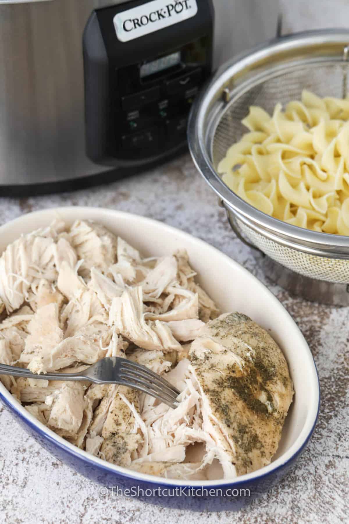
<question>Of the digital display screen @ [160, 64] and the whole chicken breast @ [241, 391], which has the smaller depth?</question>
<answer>the whole chicken breast</answer>
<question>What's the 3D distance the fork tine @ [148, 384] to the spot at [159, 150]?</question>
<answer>30.7 centimeters</answer>
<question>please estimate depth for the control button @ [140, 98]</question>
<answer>82.9 centimeters</answer>
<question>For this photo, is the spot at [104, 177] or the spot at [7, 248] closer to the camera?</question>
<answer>the spot at [7, 248]</answer>
